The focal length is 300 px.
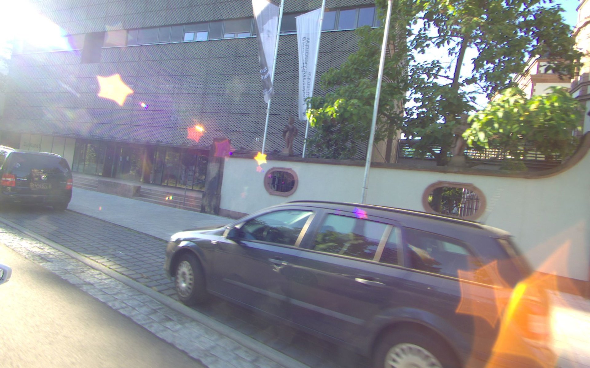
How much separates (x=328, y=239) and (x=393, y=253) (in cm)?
71

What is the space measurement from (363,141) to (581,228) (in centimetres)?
770

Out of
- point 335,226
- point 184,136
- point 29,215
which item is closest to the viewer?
point 335,226

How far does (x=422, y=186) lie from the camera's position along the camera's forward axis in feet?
27.2

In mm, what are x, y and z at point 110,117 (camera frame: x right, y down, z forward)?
(-13426, -5207, 21941)

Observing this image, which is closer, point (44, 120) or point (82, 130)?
point (82, 130)

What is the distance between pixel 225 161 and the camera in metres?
12.2

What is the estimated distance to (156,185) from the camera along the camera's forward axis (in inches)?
829

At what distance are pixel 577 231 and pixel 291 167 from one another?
7626mm

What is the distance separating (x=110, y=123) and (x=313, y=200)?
19.1 m

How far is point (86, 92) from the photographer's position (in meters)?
23.0

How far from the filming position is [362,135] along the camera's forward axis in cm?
1266

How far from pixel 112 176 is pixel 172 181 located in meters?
5.04

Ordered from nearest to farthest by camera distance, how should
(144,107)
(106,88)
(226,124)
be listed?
(226,124) → (144,107) → (106,88)

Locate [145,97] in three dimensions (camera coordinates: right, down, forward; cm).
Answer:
(-1032, -623, 2079)

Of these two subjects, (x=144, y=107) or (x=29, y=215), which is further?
(x=144, y=107)

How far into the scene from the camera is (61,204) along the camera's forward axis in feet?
28.1

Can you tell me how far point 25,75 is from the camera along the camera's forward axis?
26.1 metres

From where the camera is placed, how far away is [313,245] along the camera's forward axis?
3.02 metres

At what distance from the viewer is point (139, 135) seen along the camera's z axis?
68.4 ft

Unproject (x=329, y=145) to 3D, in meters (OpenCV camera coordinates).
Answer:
(1.33, -1.78, 11.95)

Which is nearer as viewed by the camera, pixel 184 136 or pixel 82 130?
pixel 184 136

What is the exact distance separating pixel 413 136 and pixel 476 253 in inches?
274
